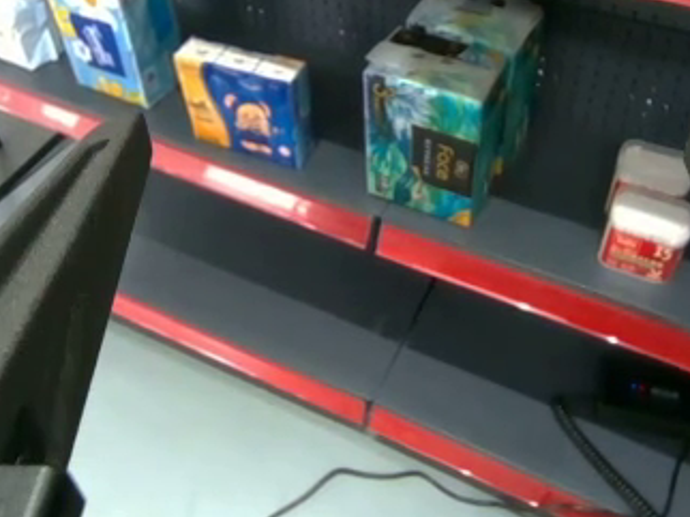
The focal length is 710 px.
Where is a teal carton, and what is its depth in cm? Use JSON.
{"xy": [436, 112], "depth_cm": 70.2}
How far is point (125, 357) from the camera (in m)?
1.17
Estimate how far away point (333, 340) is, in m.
1.08
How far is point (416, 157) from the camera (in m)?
0.75
